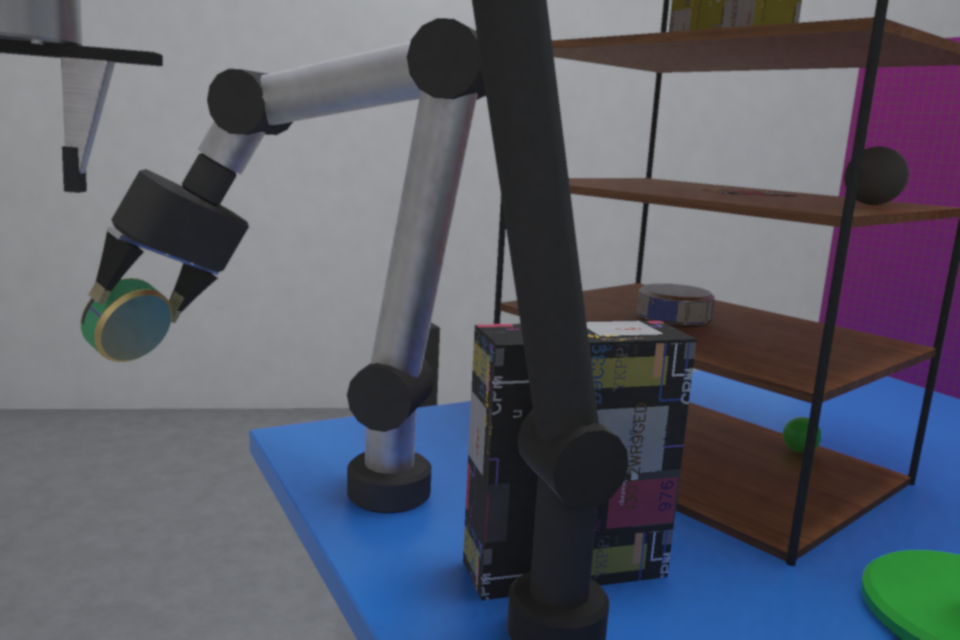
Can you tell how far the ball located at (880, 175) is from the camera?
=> From the viewpoint of this photo, the ball located at (880, 175) is 73 cm away.
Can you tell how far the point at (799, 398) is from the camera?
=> From the viewpoint of this photo, the point at (799, 398) is 66 cm away.
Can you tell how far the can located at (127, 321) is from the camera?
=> From the viewpoint of this photo, the can located at (127, 321) is 78 cm away.
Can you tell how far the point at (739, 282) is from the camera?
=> From the viewpoint of this photo, the point at (739, 282) is 372 cm away.
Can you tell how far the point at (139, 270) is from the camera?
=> From the viewpoint of this photo, the point at (139, 270) is 330 cm away.
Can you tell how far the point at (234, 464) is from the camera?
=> From the viewpoint of this photo, the point at (234, 464) is 294 cm away.
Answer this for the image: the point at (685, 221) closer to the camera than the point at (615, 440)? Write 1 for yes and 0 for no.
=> 0
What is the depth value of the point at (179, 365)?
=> From the viewpoint of this photo, the point at (179, 365) is 342 cm away.
